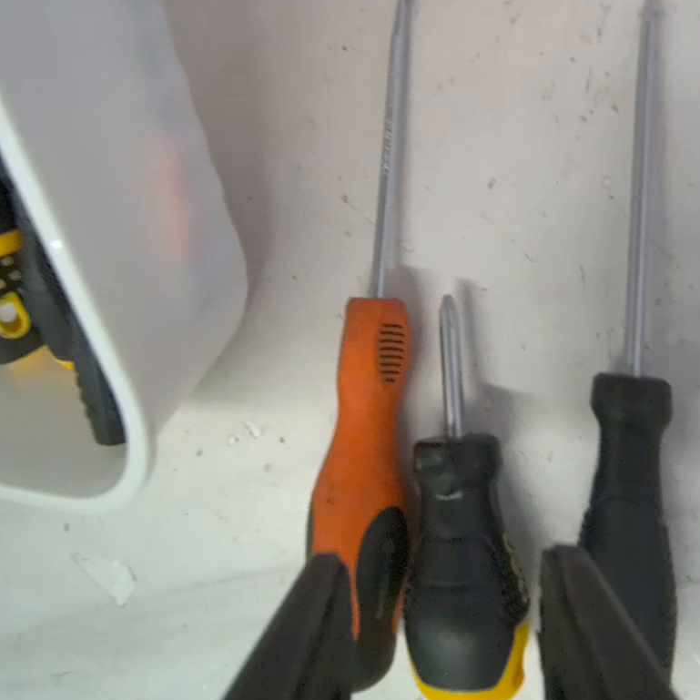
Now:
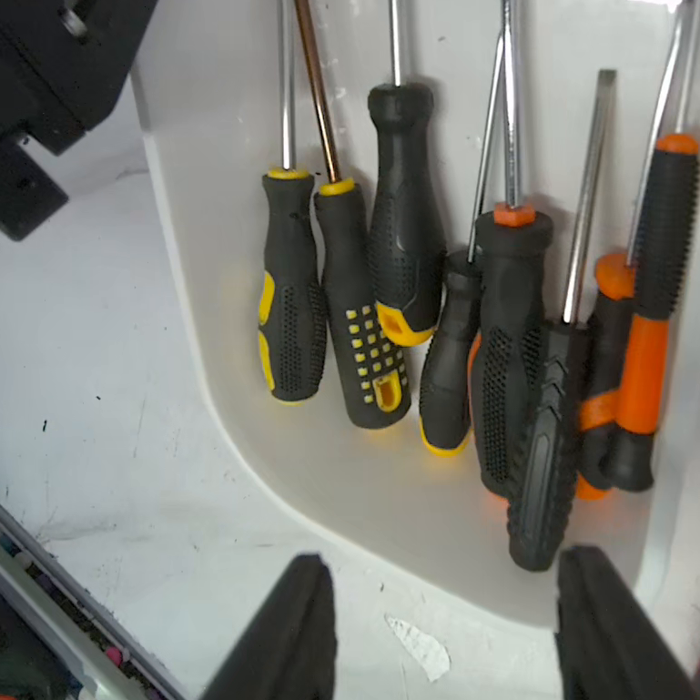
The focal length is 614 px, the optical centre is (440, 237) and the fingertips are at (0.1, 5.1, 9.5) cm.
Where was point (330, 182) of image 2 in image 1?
out of view
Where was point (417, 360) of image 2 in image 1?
[28, 276]
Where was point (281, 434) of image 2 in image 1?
out of view
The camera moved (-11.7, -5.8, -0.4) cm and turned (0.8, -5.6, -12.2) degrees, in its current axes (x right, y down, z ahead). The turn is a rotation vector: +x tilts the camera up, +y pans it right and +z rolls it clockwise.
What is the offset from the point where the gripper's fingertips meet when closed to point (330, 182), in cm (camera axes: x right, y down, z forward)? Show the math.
Match in image 1: out of view, so can't triangulate
Estimated depth ≈ 22.2 cm
Right of the camera = (x - centre x) · depth / focal length = (330 - 440) · 22.2 / 614 = -4.0 cm
Down from the camera = (y - centre y) · depth / focal length = (182 - 237) · 22.2 / 614 = -2.0 cm
From the fingertips = (right, down, depth) - fingertips = (-4.0, -2.0, 22.2) - (0.1, 5.1, 9.5) = (-4.1, -7.1, 12.7) cm
Is that point where the fingertips would close? no
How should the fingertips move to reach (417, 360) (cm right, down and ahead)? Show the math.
Match in image 1: (28, 276)
Lens distortion: small
With the camera's turn undone = (28, 276) rotated by (-0.8, 5.6, 12.2) degrees = (110, 205)
Shift in x = 110 - 417 = -307 px
Pixels from centre = 110 - 440 = -330 px
Depth = (focal length · move right - pixels from centre · move ahead) / shift = (614 · (-11.7) - (-330) · (-0.4)) / (-307) = (-7183.8 - 132) / (-307) = -7315.8 / (-307) = 23.8 cm
Right of the camera ≈ -0.9 cm
Down from the camera ≈ 4.5 cm
From the fingertips = (right, down, depth) - fingertips = (-0.9, 4.5, 23.8) - (0.1, 5.1, 9.5) = (-1.0, -0.6, 14.3) cm
Is that point where the fingertips would close? no
